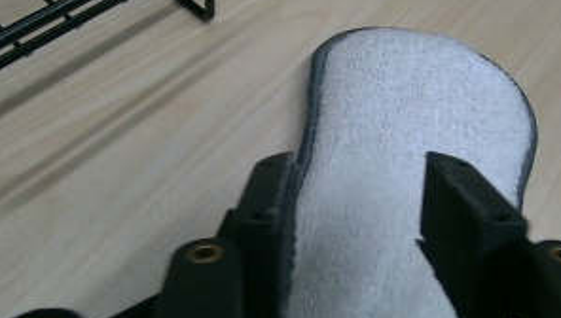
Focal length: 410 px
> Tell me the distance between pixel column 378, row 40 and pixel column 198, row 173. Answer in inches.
Looks like 3.7 inches.
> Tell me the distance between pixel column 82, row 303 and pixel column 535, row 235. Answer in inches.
Looks like 6.5 inches.
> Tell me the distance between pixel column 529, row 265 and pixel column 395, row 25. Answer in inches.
Looks like 6.4 inches.
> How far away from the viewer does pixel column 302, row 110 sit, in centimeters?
Pixel column 302, row 110 sits about 17.3 centimeters away.
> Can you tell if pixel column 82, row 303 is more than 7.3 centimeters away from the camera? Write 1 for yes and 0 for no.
1
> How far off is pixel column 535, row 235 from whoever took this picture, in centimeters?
Its depth is about 15.6 centimeters.
